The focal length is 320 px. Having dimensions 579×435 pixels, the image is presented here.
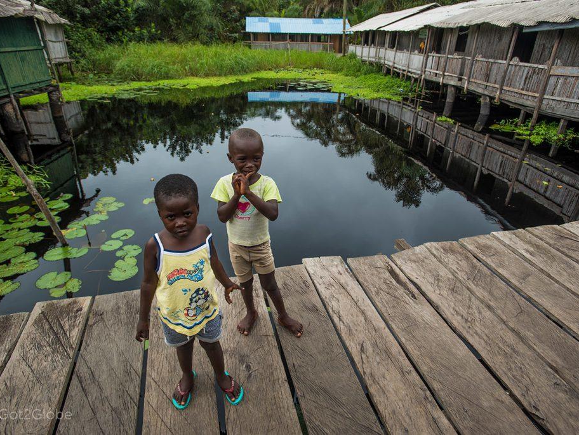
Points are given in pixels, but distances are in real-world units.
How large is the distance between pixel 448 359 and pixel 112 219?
4.79 m

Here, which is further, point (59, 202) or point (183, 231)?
point (59, 202)

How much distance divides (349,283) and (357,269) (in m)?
0.23

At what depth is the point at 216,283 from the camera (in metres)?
2.81

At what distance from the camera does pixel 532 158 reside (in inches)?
286

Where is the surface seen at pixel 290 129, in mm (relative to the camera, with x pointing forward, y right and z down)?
(9946, 33, -2723)

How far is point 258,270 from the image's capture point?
6.88ft

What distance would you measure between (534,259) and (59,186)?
721 centimetres

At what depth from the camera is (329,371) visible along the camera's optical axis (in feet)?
6.29

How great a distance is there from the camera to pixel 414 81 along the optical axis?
55.1 ft

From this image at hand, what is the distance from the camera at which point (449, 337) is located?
217cm

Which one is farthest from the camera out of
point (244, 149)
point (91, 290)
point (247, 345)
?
point (91, 290)

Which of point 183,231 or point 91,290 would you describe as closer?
point 183,231

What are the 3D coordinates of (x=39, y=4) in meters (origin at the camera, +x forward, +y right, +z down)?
(15.35, -11.94, -10.15)

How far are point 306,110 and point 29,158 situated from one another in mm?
8459

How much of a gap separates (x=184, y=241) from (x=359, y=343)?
4.43 feet

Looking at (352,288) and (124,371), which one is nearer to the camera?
(124,371)

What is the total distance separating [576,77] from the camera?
278 inches

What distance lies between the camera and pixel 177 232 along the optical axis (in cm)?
144

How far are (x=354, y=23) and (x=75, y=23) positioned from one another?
21.3 meters

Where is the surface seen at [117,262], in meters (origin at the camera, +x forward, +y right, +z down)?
(3.96, -2.12, 0.56)

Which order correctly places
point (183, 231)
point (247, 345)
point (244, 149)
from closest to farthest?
point (183, 231)
point (244, 149)
point (247, 345)

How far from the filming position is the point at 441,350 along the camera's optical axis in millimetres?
2076
